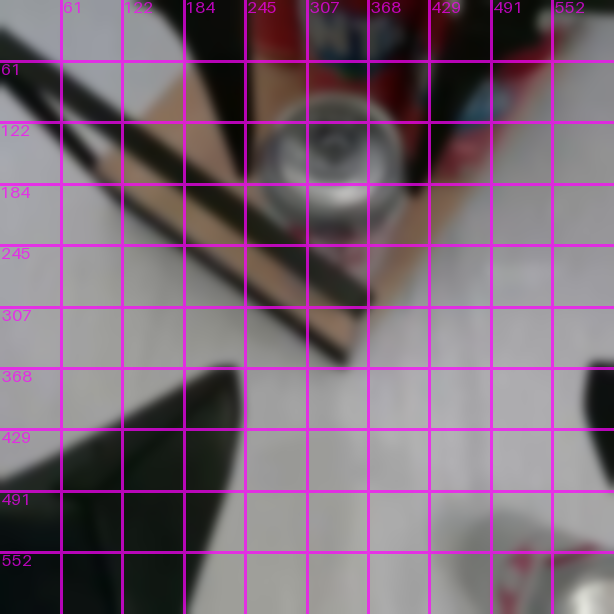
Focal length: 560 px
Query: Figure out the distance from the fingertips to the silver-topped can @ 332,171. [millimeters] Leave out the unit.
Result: 137
